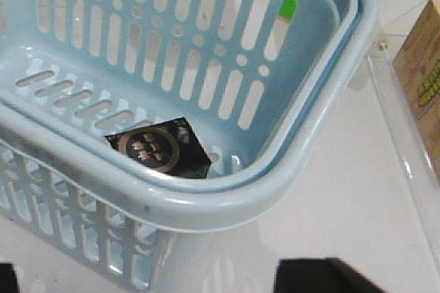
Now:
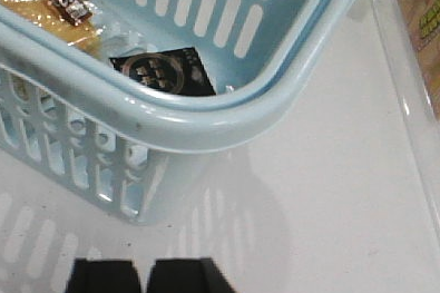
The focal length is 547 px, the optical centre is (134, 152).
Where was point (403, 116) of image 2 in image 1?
[407, 180]
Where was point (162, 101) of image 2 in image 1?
[168, 184]
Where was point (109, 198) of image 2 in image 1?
[120, 271]
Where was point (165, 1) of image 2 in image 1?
[170, 77]
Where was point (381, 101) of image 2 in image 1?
[385, 168]
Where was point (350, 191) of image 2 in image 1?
[359, 258]
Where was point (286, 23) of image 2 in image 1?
[287, 98]
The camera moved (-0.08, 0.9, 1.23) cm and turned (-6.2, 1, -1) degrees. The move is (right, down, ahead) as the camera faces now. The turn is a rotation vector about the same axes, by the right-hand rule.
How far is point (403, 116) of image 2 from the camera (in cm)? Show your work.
Same point in image 1: (407, 180)
Lens distortion: small
Corrected for the turn = (407, 180) rotated by (6.2, -1, 1) degrees = (395, 125)
Parallax in y = 125 − 116 = 9 px, too small to triangulate
Depth ≈ 47.2 cm
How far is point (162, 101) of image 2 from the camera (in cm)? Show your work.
Same point in image 1: (168, 184)
Lens distortion: small
Corrected for the turn = (168, 184) rotated by (6.2, -1, 1) degrees = (158, 125)
Parallax in y = 125 − 101 = 24 px
Pixels from centre = 125 − 152 = -27 px
Depth = (focal length × move down − pixels from centre × move ahead) / parallax = (547 × 0.9 − (-27) × 1.23) / 24 = (492.3 − (-33.21)) / 24 = 525.51 / 24 = 21.9 cm
